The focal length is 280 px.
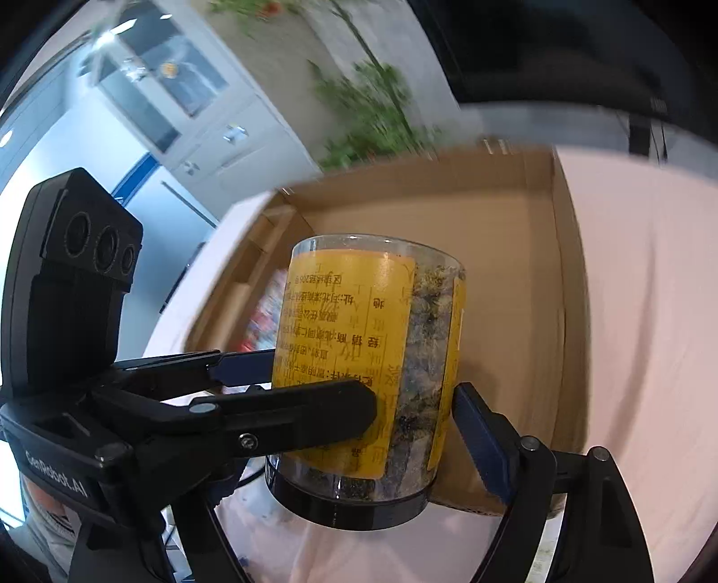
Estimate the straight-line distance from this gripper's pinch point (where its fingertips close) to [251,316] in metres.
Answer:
0.306

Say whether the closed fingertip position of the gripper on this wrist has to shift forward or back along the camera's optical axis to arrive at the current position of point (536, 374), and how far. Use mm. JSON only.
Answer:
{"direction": "forward", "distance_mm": 71}

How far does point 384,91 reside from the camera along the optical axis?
0.732 metres

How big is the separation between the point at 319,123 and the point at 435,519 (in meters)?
0.997

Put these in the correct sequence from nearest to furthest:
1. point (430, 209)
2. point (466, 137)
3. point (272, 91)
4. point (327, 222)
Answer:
point (430, 209)
point (327, 222)
point (272, 91)
point (466, 137)

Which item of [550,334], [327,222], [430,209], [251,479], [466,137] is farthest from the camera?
[466,137]

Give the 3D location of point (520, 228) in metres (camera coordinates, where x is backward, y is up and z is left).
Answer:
(-0.267, 0.087, -0.181)

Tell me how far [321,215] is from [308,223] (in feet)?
0.111

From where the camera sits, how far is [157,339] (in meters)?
0.610

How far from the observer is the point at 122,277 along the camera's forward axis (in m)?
0.116

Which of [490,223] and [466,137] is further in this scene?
[466,137]

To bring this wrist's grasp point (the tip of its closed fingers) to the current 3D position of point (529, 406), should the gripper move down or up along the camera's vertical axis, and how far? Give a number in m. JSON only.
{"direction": "down", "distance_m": 0.048}

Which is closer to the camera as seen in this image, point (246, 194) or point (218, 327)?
point (218, 327)

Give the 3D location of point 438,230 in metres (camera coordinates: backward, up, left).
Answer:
(-0.323, 0.093, -0.096)

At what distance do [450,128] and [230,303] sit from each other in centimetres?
91.5

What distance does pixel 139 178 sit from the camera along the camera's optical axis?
1093 mm

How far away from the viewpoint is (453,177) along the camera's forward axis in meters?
0.298

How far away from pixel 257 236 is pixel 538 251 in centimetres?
42.5

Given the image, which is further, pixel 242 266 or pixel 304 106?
pixel 304 106

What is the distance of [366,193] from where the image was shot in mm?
365

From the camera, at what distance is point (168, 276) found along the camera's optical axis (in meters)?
1.493

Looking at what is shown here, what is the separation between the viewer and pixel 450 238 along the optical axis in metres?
0.308

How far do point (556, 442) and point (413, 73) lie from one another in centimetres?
100.9

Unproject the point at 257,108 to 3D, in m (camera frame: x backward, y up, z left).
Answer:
(-0.600, 0.563, 0.292)

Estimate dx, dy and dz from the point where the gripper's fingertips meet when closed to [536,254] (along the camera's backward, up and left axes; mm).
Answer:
(-118, 91, -185)

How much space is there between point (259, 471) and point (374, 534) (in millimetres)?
159

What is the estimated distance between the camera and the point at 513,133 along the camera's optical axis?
711mm
